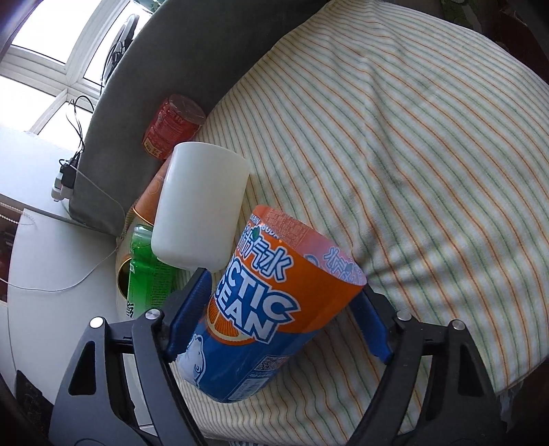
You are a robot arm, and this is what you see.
How much distance separates the camera from pixel (145, 230)?
[A] 20.8 cm
[B] 12.0 cm
[C] 6.9 cm
[A] 20.8 cm
What's the distance from my viewpoint to pixel (276, 82)?
[A] 21.3 cm
[B] 45.0 cm
[A] 21.3 cm
depth of pixel (406, 284)
[A] 35.0 cm
[B] 9.5 cm
[C] 4.9 cm
[D] 18.2 cm
[B] 9.5 cm
Pixel (280, 88) or pixel (254, 274): which one is nearer the camera?
[A] pixel (254, 274)
[B] pixel (280, 88)
[A] pixel (254, 274)
Check whether the distance from the camera to pixel (212, 325) is below 4 cm.
[A] Yes
[B] No
[B] No
Is pixel (396, 278) more distant from the camera than 20 cm?
[A] No
[B] Yes
[A] No
